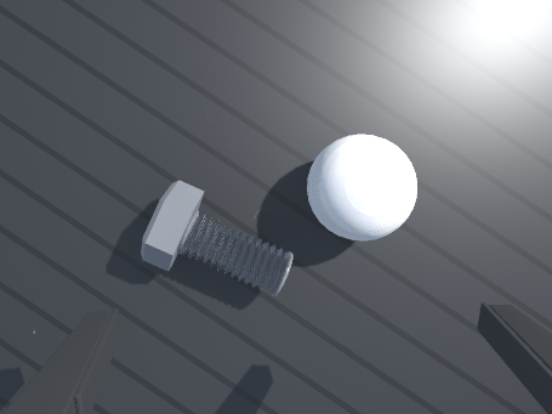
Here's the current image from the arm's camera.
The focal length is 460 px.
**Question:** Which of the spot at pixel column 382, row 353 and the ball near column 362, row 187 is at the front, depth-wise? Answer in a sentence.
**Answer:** The ball near column 362, row 187 sits closer.

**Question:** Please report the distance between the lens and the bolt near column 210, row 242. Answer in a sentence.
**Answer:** I'd estimate 18.4 cm.

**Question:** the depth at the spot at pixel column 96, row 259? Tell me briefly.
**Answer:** 20.1 cm, roughly.

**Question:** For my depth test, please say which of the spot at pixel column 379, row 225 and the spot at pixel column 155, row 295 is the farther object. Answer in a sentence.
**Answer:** The spot at pixel column 155, row 295 is further.

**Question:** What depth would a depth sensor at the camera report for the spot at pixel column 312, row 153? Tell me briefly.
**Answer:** About 21.0 cm from the camera.

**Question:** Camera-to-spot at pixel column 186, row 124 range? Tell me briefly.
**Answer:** Somewhere near 20.5 cm.

